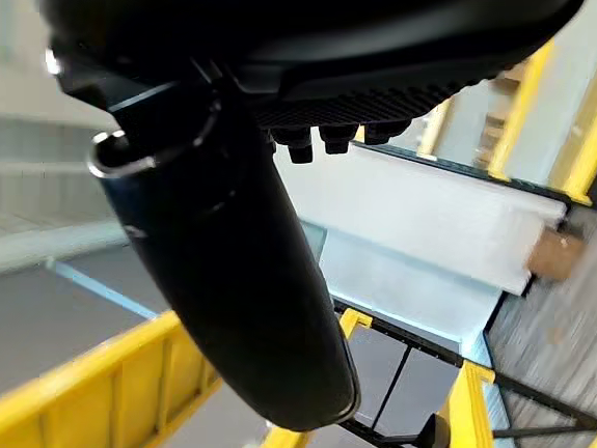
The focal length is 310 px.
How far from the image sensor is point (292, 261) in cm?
6.3

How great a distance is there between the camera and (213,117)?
0.171 ft

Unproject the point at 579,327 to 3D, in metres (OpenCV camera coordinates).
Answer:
(1.297, 0.476, 1.400)

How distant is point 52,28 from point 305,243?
0.177ft

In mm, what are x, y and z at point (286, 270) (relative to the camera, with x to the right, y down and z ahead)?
(-3, 9, 63)

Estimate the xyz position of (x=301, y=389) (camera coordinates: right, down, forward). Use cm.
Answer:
(0.1, 3.9, 7.3)

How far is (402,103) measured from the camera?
6.5 centimetres

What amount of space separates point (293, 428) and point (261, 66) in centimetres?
9.0

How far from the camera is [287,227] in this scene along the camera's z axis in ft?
0.207

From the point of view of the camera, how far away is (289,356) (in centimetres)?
6.9

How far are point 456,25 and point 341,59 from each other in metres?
0.017

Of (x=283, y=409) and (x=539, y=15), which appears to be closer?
(x=539, y=15)

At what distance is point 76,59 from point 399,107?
0.189 feet

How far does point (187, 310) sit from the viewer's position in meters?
0.062

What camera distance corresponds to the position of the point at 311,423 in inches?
3.20

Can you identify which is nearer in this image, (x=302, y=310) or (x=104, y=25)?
(x=104, y=25)

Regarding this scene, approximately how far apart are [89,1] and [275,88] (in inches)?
1.08

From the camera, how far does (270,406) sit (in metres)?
0.075

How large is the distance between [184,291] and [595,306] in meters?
1.878

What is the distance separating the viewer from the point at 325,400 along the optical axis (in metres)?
0.077
